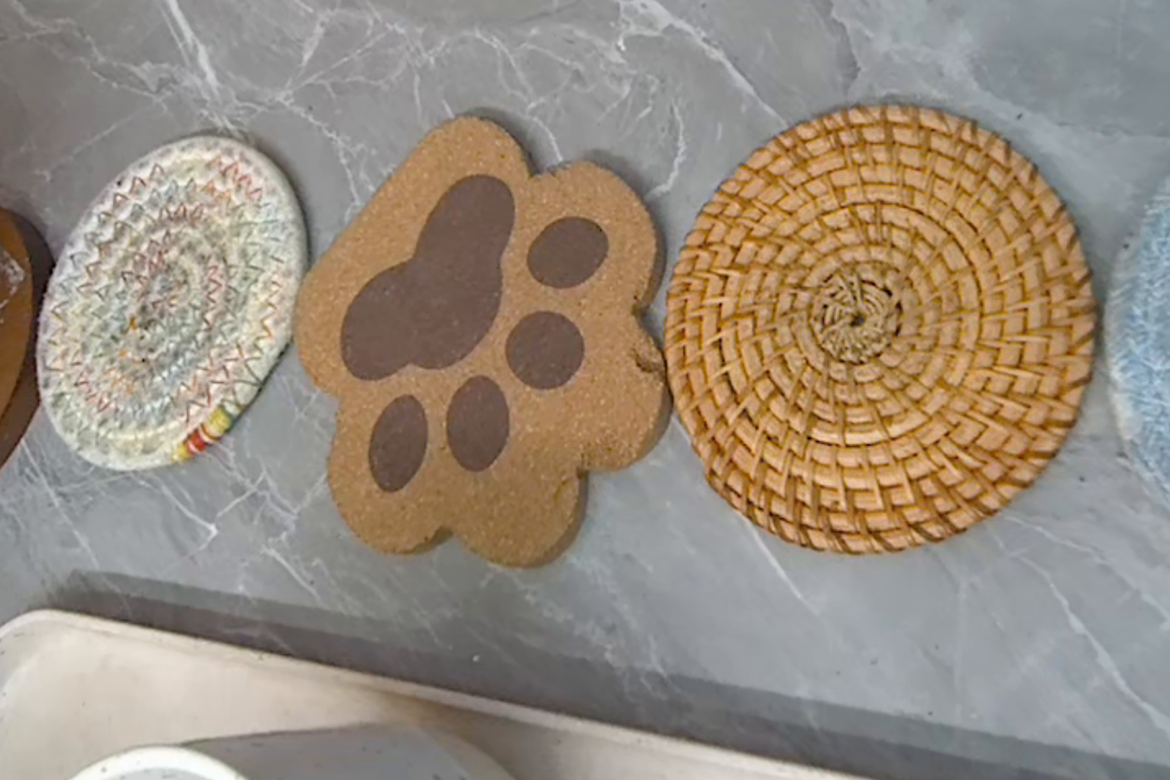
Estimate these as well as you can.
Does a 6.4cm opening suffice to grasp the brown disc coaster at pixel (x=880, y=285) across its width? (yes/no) No.
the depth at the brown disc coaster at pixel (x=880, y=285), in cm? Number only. 27.5
